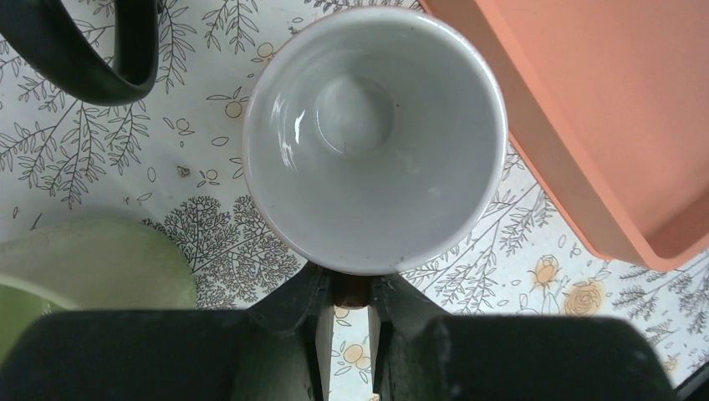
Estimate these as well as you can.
Along the camera's viewing axis, the point at 470,98 is 3.7 inches out.
The segment joining the point at 470,98 and the point at 632,180 has a length of 7.1 inches.
In camera coordinates, the point at 621,273 has a depth of 9.4 inches.
The estimated depth of the point at 53,264 from the camera is 4.4 inches.
